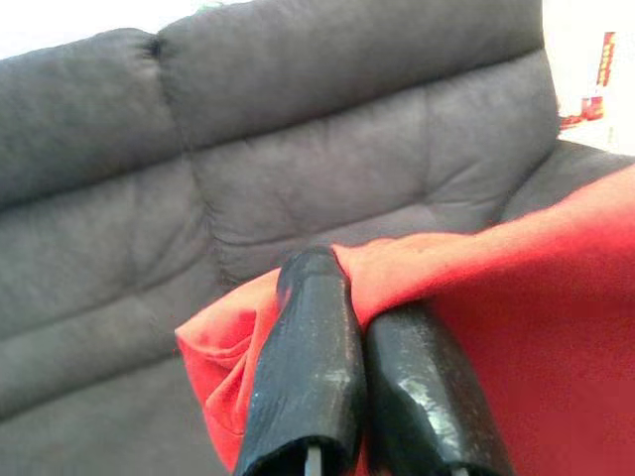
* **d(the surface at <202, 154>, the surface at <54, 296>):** 31.9 centimetres
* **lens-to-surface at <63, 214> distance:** 62.0 centimetres
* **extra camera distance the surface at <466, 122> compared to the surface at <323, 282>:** 62.1 centimetres
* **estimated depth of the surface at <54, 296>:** 61.6 centimetres
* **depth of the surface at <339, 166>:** 66.5 centimetres
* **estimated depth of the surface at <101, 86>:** 57.9 centimetres
